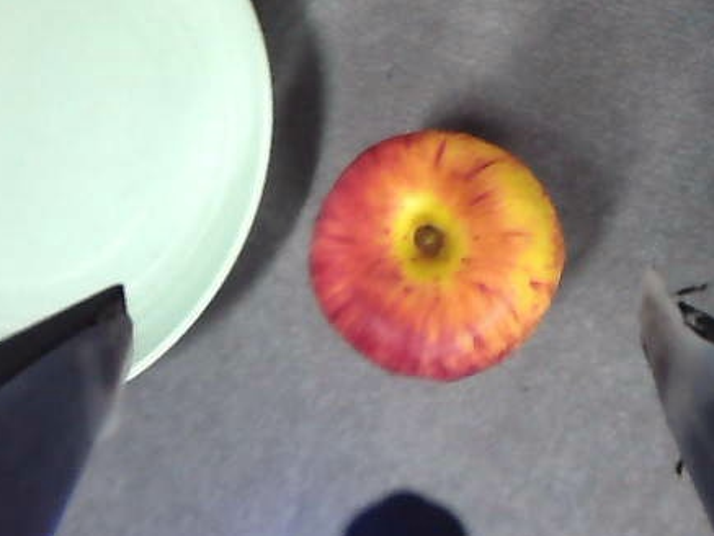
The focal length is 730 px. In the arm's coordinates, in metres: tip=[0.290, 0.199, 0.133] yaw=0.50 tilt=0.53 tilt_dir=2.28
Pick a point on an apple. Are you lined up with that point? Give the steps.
Apple: pixel (437, 241)
Spot straight below the gripper: (419, 297)
Gap right in the image ≈ 0.005 m
Gap up in the image ≈ 0.015 m
Image right, in the arm's axes = (cos(yaw), sin(yaw)) = (cos(0.50), sin(0.50)) = (0.878, 0.479)
Image up, in the arm's axes = (-sin(yaw), cos(yaw)) = (-0.479, 0.878)
Move = gap right × image right + gap up × image up = 0.005 × (0.878, 0.479) + 0.015 × (-0.479, 0.878) = (-0.003, 0.016) m
Goal = tip + move = (0.290, 0.199) + (-0.003, 0.016) = (0.287, 0.215) m
Distance to move = √((-0.003)² + 0.016²) = 0.016 m
Lined up (within 0.02 m)? 0.016 < 0.02, so yes
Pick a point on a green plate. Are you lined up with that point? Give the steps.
Green plate: pixel (66, 85)
Spot straight below the gripper: (419, 297)
Gap right in the image ≈ -0.137 m
Gap up in the image ≈ 0.075 m
Image right, in the arm's axes = (cos(yaw), sin(yaw)) = (cos(0.50), sin(0.50)) = (0.878, 0.479)
Image up, in the arm's axes = (-sin(yaw), cos(yaw)) = (-0.479, 0.878)
Move = gap right × image right + gap up × image up = -0.137 × (0.878, 0.479) + 0.075 × (-0.479, 0.878) = (-0.156, 0.000) m
Goal = tip + move = (0.290, 0.199) + (-0.156, 0.000) = (0.134, 0.199) m
Distance to move = √((-0.156)² + 0.000²) = 0.156 m
Lined up (within 0.02 m)? 0.156 ≥ 0.02, so no
